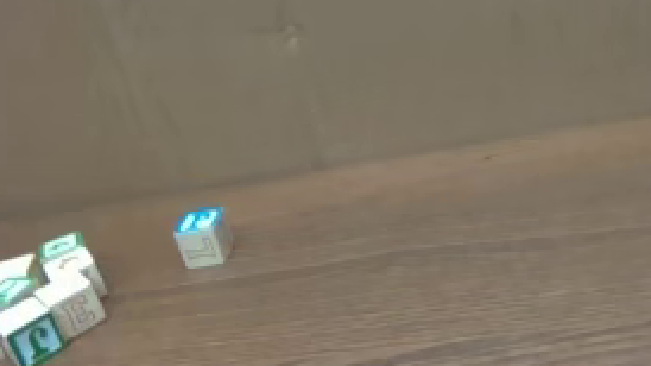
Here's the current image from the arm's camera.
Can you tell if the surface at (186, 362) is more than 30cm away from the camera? yes
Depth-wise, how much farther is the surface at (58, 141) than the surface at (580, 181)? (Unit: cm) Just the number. 18.6
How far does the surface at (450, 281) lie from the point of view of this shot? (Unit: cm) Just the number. 45.8
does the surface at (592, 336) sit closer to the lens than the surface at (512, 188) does yes
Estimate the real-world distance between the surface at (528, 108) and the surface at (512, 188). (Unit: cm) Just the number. 9.5
